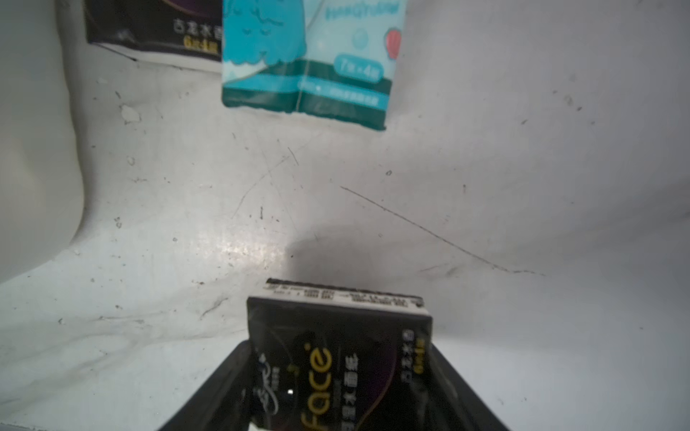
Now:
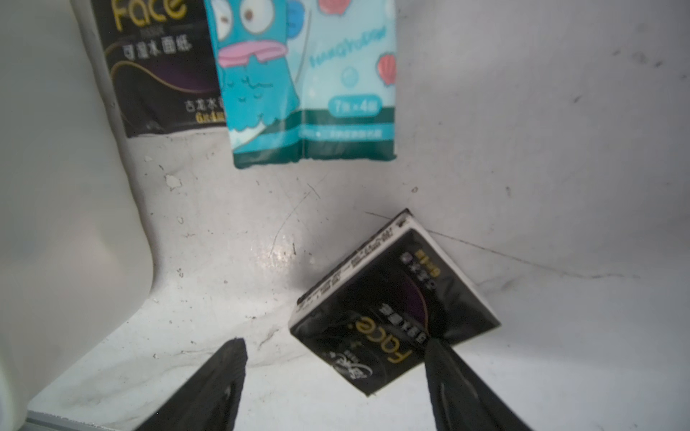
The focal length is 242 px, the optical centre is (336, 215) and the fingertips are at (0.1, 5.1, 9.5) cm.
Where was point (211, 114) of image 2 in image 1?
[202, 42]
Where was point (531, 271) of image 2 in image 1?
[471, 262]
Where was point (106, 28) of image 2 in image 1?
out of view
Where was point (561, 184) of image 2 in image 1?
[504, 190]
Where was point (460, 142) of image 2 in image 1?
[434, 137]
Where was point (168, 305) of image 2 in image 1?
[92, 259]
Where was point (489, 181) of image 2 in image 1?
[451, 177]
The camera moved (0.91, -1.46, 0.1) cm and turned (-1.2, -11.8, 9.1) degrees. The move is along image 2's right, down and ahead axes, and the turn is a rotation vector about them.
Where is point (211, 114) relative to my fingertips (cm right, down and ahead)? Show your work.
In image 1: (202, 42)
Lens distortion: small, but non-square pixels can throw off triangulation
Depth by eye: about 8.3 cm
Right of the camera: about -4.3 cm
Down from the camera: about -3.3 cm
Offset = (right, down, depth) - fingertips = (-4.3, -3.3, 8.3) - (0.1, 5.1, 9.5) = (-4.4, -8.4, -1.2) cm
Between the fingers? no
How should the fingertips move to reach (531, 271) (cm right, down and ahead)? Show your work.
In image 1: (471, 262)
Lens distortion: small
Corrected for the turn = (471, 262) rotated by (1.2, 11.8, -9.1) degrees = (552, 234)
Disparity in y = 234 - 271 = -37 px
Pixels from centre = 234 - 215 = 19 px
Depth = (focal length * move down - pixels from centre * move ahead) / disparity = (242 * (-1.46) - 19 * 0.1) / (-37) = (-353.32 - 1.9) / (-37) = -355.22 / (-37) = 9.6 cm
Right of the camera = (x - centre x) * depth / focal length = (531 - 336) * 9.6 / 242 = 7.7 cm
Down from the camera = (y - centre y) * depth / focal length = (271 - 215) * 9.6 / 242 = 2.2 cm
Offset = (right, down, depth) - fingertips = (7.7, 2.2, 9.6) - (0.1, 5.1, 9.5) = (7.6, -2.9, 0.1) cm
Between the fingers? no
